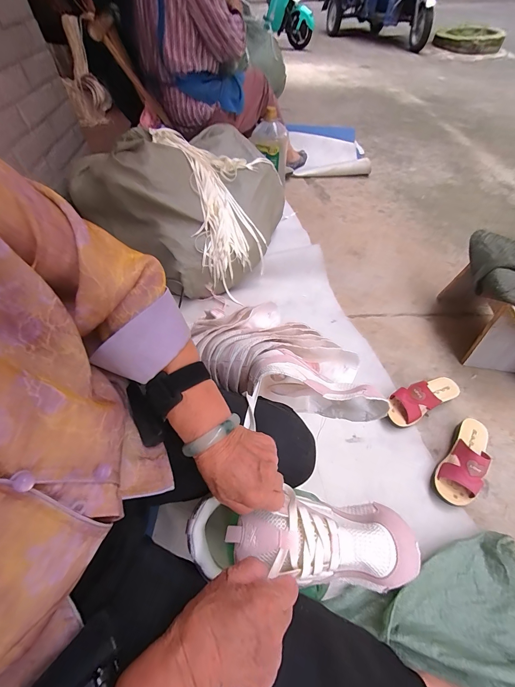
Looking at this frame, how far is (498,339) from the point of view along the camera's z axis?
792 mm

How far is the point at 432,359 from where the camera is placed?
2.925 feet

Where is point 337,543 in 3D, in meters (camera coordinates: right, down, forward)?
(0.083, 0.208, 0.303)

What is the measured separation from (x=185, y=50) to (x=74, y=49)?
5.317 ft

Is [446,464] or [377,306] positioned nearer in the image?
[446,464]

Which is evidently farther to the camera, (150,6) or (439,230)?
(439,230)

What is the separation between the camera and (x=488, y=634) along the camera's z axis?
0.51m

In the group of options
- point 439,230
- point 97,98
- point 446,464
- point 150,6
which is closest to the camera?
point 446,464

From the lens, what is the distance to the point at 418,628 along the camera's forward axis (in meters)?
0.52

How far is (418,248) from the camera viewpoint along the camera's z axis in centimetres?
121.6

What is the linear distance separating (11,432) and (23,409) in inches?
0.52

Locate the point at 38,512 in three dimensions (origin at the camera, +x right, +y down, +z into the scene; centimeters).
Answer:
(-13.3, 10.2, 17.5)

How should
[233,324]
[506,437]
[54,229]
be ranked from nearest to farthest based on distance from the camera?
[54,229], [233,324], [506,437]

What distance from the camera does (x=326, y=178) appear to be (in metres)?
1.59

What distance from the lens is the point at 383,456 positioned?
71.4 centimetres

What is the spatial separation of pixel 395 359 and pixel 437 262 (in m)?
0.57

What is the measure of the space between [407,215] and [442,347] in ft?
2.59

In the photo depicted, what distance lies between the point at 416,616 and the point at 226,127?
143.1 centimetres

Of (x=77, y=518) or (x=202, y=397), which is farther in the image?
(x=202, y=397)

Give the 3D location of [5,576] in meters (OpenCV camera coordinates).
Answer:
(-0.148, 0.137, 0.169)

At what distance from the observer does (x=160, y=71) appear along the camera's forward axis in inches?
41.52

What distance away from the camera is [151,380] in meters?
0.28

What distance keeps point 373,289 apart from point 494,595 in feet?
2.77
